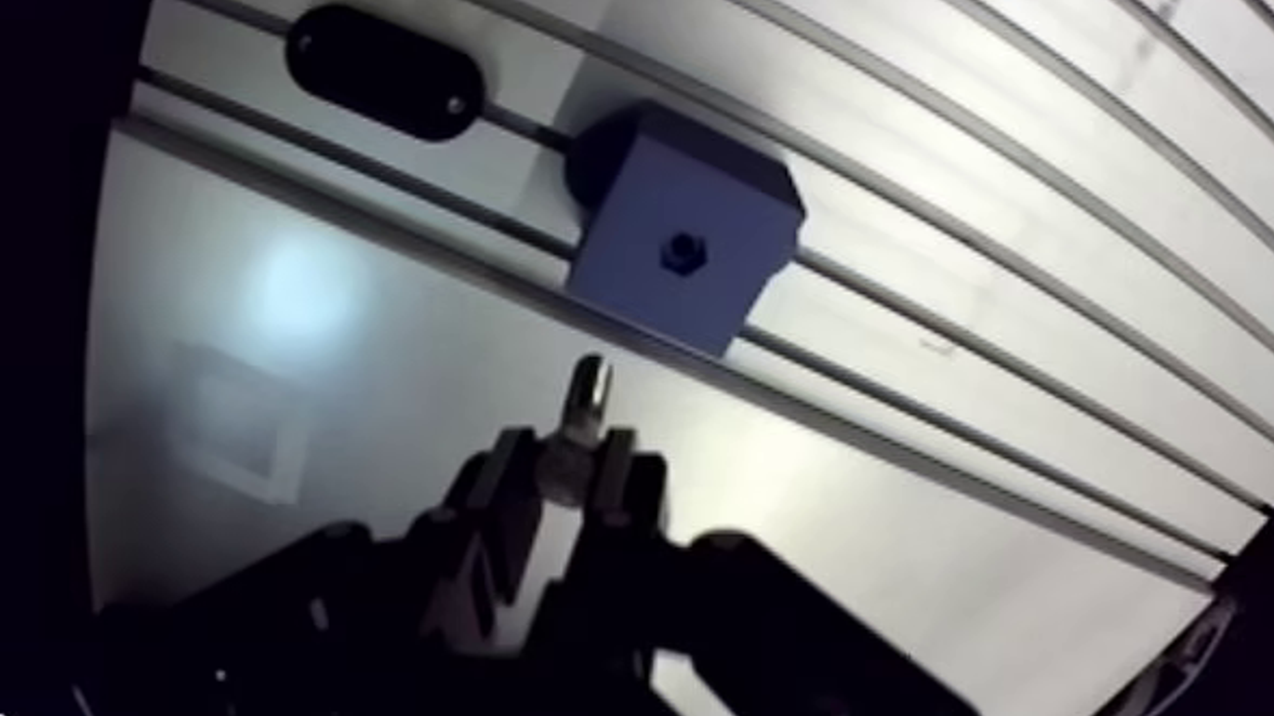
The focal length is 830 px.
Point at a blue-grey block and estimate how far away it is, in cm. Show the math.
Position in the image: (693, 221)
Edge pixels: (627, 320), (714, 133)
Apparent size = sqrt((714 - 627)^2 + (320 - 133)^2) = 206 px
Physical size ≈ 8.8 cm
Distance from the camera = focal length * physical size / apparent size = 830 * 8.8 / 206 = 35.5 cm
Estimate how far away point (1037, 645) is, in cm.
55.3
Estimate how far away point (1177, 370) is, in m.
0.460
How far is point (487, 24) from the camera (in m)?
0.344
